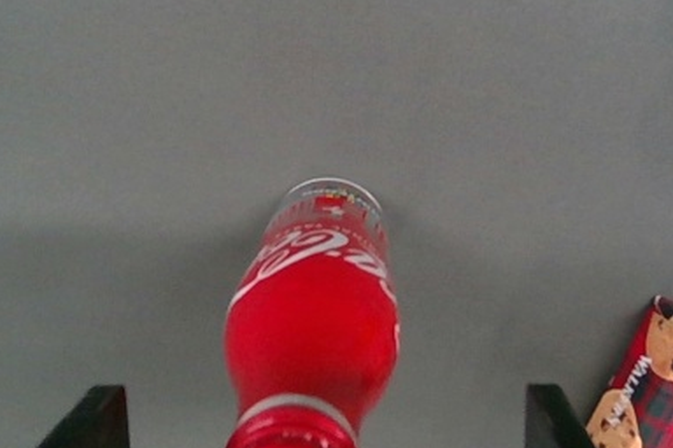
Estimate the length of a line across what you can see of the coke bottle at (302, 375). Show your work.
Actual size: about 4.1 cm
Endpoints: (229, 371), (388, 381)
Size in pixels = sqrt((388 - 229)^2 + (381 - 371)^2) = 159 px
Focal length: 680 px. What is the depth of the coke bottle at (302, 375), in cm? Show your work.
Depth = focal length * actual size / size in pixels = 680 * 4.1 / 159 = 17.5 cm
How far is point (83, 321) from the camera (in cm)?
30.9
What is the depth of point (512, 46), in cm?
29.2
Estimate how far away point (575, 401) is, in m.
0.326
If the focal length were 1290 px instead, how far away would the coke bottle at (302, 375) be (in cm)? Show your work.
Depth = focal length * actual size / size in pixels = 1290 * 4.1 / 159 = 33.3 cm
